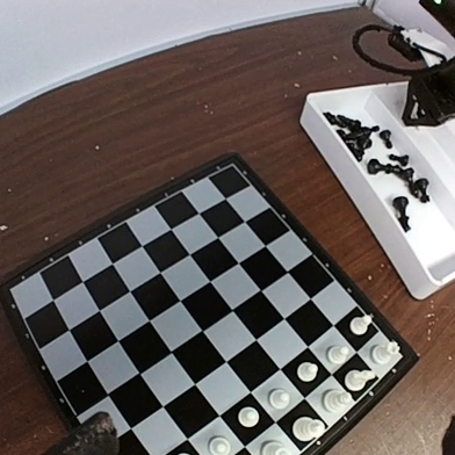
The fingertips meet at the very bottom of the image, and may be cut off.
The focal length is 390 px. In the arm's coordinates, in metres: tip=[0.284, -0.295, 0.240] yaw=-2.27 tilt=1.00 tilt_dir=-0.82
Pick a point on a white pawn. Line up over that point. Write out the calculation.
White pawn: at (307, 430)
Where the gripper would land: (229, 450)
Gap right in the picture ≈ 0.060 m
Gap up in the picture ≈ 0.018 m
Picture right, in the arm's axes = (cos(yaw), sin(yaw)) = (cos(-2.27), sin(-2.27)) = (-0.644, -0.765)
Picture up, in the arm's axes = (-sin(yaw), cos(yaw)) = (0.765, -0.644)
Move = gap right · picture right + gap up · picture up = 0.060 · (-0.644, -0.765) + 0.018 · (0.765, -0.644) = (-0.025, -0.057) m
New position = tip + move = (0.284, -0.295) + (-0.025, -0.057) = (0.259, -0.352) m
Length of the move = √((-0.025)² + (-0.057)²) = 0.062 m
Lined up before the move (within 0.02 m)? 0.062 ≥ 0.02, so no
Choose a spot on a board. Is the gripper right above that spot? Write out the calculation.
Board: at (186, 308)
Where the gripper would land: (229, 450)
Gap right in the picture ≈ -0.042 m
Gap up in the picture ≈ 0.115 m
Picture right, in the arm's axes = (cos(yaw), sin(yaw)) = (cos(-2.27), sin(-2.27)) = (-0.644, -0.765)
Picture up, in the arm's axes = (-sin(yaw), cos(yaw)) = (0.765, -0.644)
Move = gap right · picture right + gap up · picture up = -0.042 · (-0.644, -0.765) + 0.115 · (0.765, -0.644) = (0.115, -0.042) m
New position = tip + move = (0.284, -0.295) + (0.115, -0.042) = (0.399, -0.337) m
Length of the move = √(0.115² + (-0.042)²) = 0.122 m
Lined up (within 0.02 m)? 0.122 ≥ 0.02, so no
